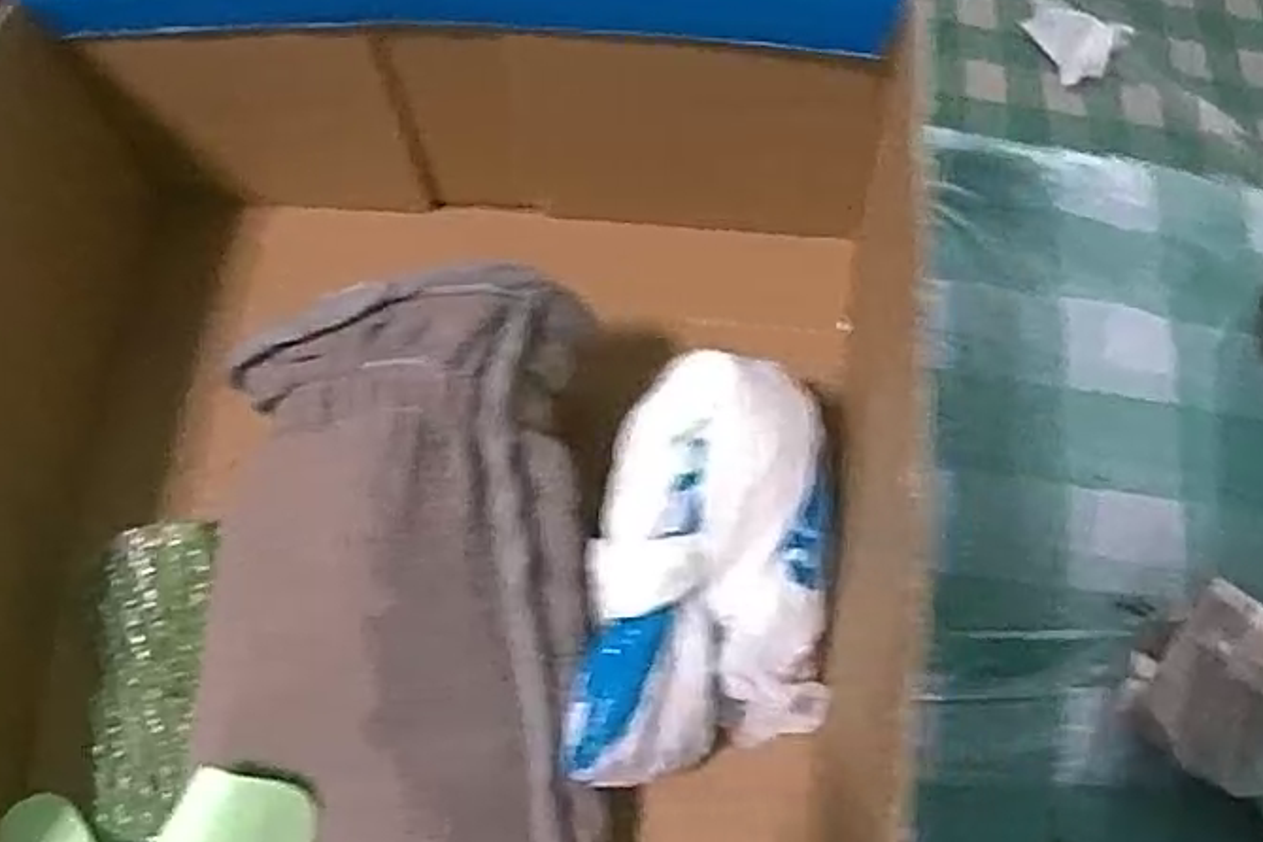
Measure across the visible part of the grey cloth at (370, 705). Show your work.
True size ≈ 8.3 cm
Endpoints: (196, 711), (560, 699)
Apparent size = √((560 - 196)² + (711 - 699)²) = 364 px
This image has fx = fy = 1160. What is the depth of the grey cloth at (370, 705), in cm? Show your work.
Distance = focal length · true size / apparent size = 1160 · 8.3 / 364 = 26.5 cm
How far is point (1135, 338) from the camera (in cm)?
32.2
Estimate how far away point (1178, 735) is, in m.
0.266
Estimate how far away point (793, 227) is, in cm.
32.4
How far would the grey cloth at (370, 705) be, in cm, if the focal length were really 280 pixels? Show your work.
Distance = focal length · true size / apparent size = 280 · 8.3 / 364 = 6.4 cm
